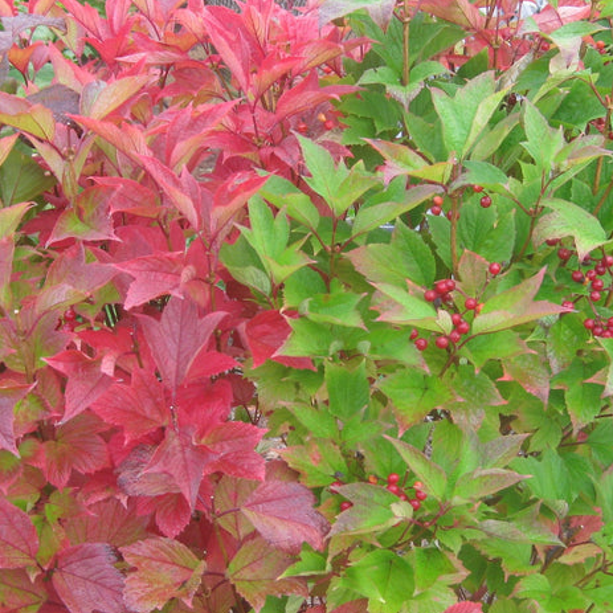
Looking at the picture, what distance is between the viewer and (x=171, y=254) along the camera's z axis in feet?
3.56

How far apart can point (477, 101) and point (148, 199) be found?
416mm

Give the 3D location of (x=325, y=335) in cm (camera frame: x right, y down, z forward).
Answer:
(2, 4, 117)

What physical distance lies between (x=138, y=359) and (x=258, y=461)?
21 cm

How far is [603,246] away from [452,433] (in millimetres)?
342

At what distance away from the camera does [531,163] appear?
1.30 metres

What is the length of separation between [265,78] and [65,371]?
49 centimetres

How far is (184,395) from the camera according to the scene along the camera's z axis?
1088mm

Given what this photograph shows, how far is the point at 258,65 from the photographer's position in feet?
4.58

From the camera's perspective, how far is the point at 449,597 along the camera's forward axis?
1.10 meters

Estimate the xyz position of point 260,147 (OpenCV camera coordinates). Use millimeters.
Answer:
(-63, -216, 1348)

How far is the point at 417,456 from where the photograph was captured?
3.48ft

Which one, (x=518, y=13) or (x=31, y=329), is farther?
(x=518, y=13)

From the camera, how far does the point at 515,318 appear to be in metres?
1.05

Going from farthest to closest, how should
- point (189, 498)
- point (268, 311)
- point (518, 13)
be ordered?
point (518, 13) > point (268, 311) > point (189, 498)

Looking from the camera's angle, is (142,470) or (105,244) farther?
(105,244)

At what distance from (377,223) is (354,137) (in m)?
0.26

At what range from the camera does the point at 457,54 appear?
60.5 inches

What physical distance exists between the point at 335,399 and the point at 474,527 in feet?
0.73

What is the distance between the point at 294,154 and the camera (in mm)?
1307

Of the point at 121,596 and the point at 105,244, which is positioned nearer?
the point at 121,596

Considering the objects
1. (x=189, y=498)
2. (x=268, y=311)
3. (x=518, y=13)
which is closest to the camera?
(x=189, y=498)

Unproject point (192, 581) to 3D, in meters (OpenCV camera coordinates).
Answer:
(-0.12, 0.29, 1.03)
